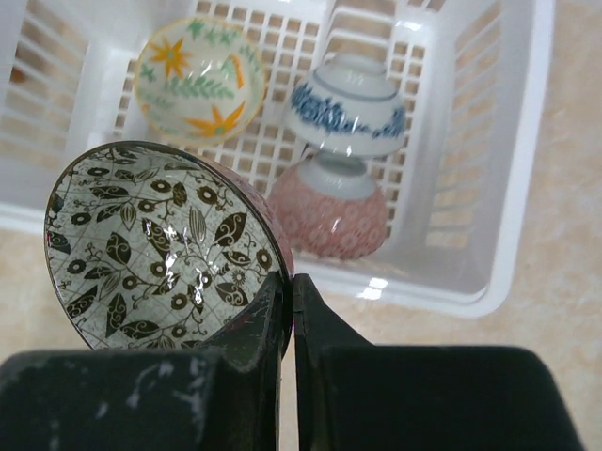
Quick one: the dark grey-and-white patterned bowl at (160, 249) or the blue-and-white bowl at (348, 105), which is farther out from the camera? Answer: blue-and-white bowl
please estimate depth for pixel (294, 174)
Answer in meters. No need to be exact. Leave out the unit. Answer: 0.32
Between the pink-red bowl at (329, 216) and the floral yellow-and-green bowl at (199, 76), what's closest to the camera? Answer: pink-red bowl
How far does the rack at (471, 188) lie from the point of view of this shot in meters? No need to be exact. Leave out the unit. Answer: 0.31
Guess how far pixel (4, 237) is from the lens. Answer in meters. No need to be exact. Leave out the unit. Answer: 0.39
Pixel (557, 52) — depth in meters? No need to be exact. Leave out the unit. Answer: 0.42
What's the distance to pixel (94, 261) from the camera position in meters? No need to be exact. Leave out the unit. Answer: 0.18
